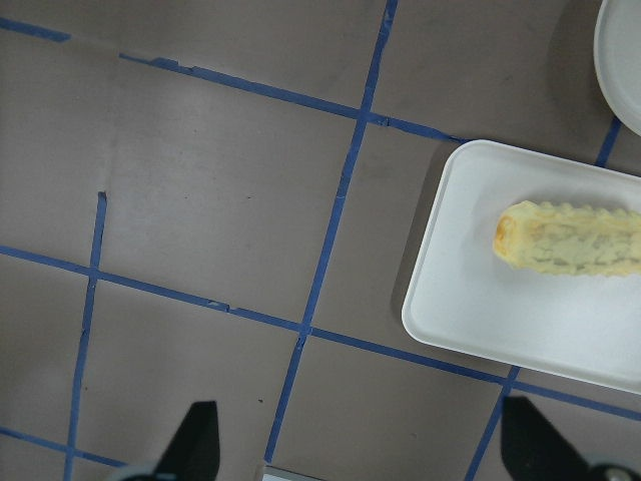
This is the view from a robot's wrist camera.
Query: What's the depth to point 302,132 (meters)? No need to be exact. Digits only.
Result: 0.47
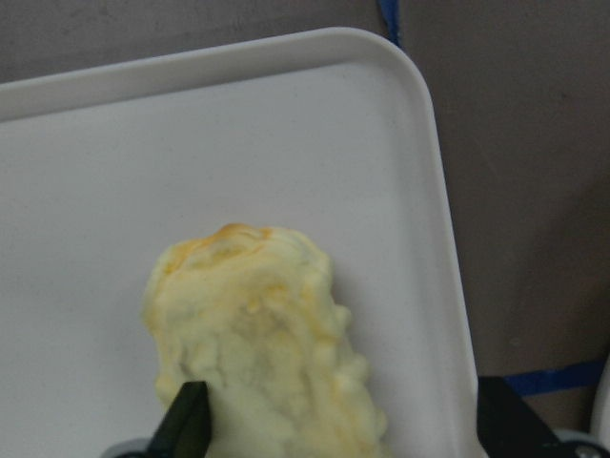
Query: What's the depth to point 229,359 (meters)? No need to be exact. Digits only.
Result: 0.13
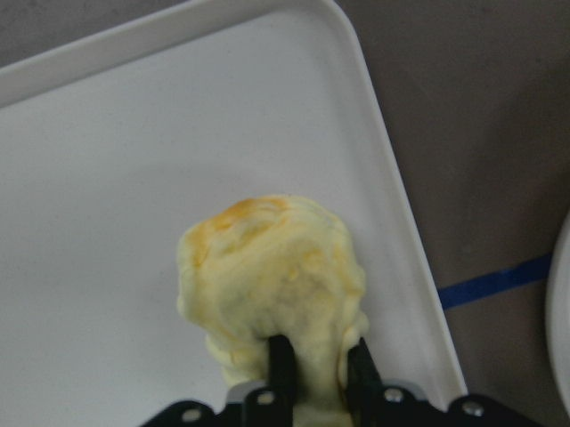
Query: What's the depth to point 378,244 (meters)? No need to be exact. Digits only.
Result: 0.18
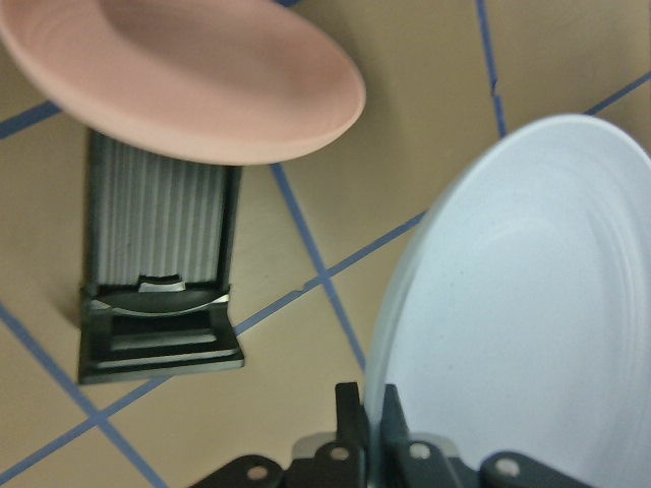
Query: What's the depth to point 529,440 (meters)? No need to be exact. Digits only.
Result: 0.23
